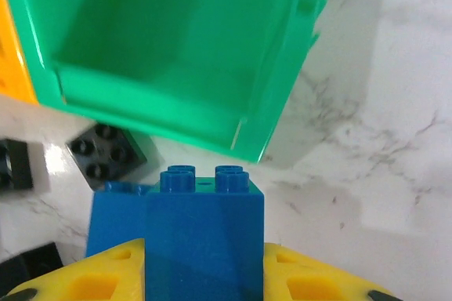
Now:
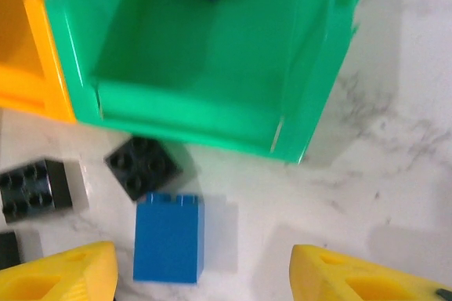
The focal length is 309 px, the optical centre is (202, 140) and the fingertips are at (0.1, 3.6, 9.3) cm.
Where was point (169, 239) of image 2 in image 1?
[123, 228]
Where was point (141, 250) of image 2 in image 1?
[96, 236]
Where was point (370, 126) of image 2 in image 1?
[334, 132]
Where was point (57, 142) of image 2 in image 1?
[21, 122]
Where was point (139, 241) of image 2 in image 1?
[94, 228]
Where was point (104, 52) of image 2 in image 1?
[71, 35]
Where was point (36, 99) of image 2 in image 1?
out of view
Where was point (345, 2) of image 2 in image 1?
[308, 8]
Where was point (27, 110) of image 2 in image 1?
out of view
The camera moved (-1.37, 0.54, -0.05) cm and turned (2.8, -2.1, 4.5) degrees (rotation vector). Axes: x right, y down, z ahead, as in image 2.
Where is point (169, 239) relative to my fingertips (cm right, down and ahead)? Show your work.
Match in image 1: (123, 228)
Lens distortion: small
Without the rotation = (123, 228) rotated by (-2.8, 2.1, -4.5) degrees = (142, 249)
Parallax in x = 142 - 169 = -27 px
Pixels from centre = 142 - 202 = -60 px
Depth = (focal length * move right - pixels from centre * move ahead) / parallax = (309 * (-1.37) - (-60) * (-0.05)) / (-27) = (-423.33 - 3) / (-27) = -426.33 / (-27) = 15.8 cm
Right of the camera = (x - centre x) * depth / focal length = (169 - 202) * 15.8 / 309 = -1.7 cm
Down from the camera = (y - centre y) * depth / focal length = (239 - 140) * 15.8 / 309 = 5.1 cm
From the fingertips = (right, down, depth) - fingertips = (-1.7, 5.1, 15.8) - (0.1, 3.6, 9.3) = (-1.8, 1.5, 6.5) cm
Between the fingers? no
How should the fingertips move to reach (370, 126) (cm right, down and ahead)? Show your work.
Match in image 1: (334, 132)
Lens distortion: small
Without the rotation = (334, 132) rotated by (-2.8, 2.1, -4.5) degrees = (347, 136)
Parallax in x = 347 - 370 = -23 px
Pixels from centre = 347 - 202 = 145 px
Depth = (focal length * move right - pixels from centre * move ahead) / parallax = (309 * (-1.37) - 145 * (-0.05)) / (-23) = (-423.33 - (-7.25)) / (-23) = -416.08 / (-23) = 18.1 cm
Right of the camera = (x - centre x) * depth / focal length = (370 - 202) * 18.1 / 309 = 9.8 cm
Down from the camera = (y - centre y) * depth / focal length = (126 - 140) * 18.1 / 309 = -0.8 cm
From the fingertips = (right, down, depth) - fingertips = (9.8, -0.8, 18.1) - (0.1, 3.6, 9.3) = (9.7, -4.4, 8.8) cm
Between the fingers? no
